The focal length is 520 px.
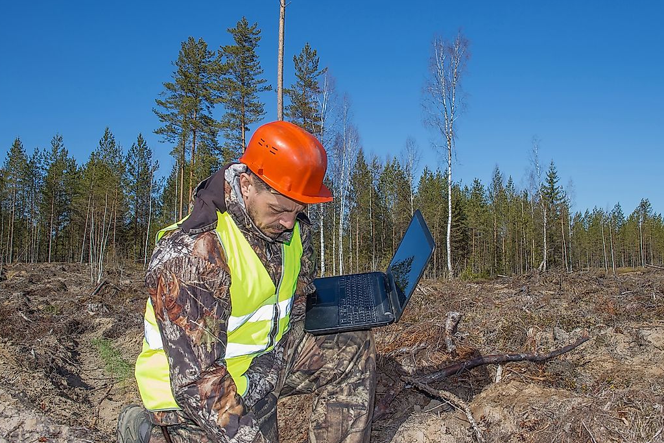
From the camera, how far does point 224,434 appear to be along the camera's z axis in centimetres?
220

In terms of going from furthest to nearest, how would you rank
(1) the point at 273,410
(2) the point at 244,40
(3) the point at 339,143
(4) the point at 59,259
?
(4) the point at 59,259 → (3) the point at 339,143 → (2) the point at 244,40 → (1) the point at 273,410

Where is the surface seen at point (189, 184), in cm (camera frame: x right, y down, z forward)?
(-812, -211, 3009)

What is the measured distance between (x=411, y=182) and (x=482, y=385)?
32028mm

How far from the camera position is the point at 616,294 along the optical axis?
8.49 m

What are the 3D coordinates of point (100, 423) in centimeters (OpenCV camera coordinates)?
(-207, 182, 476)

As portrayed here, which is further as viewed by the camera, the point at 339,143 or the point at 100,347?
the point at 339,143

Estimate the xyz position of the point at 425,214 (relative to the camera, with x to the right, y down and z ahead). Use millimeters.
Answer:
(7724, -591, 41920)

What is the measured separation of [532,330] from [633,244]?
244 ft

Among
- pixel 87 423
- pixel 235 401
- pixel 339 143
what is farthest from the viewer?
pixel 339 143

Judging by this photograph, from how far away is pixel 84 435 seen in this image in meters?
2.53

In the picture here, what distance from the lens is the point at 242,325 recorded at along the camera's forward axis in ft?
8.61

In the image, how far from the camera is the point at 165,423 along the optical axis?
99.5 inches

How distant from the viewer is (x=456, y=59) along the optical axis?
79.3 feet

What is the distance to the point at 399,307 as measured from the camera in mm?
3031

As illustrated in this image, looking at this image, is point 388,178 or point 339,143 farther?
point 388,178

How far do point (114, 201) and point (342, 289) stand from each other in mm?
35382

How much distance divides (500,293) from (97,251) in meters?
36.5

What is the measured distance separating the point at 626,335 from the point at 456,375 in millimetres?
2203

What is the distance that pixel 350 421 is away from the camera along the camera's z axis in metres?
2.95

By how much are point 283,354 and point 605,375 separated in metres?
3.10

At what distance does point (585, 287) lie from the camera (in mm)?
11138

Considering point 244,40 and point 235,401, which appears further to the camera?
point 244,40
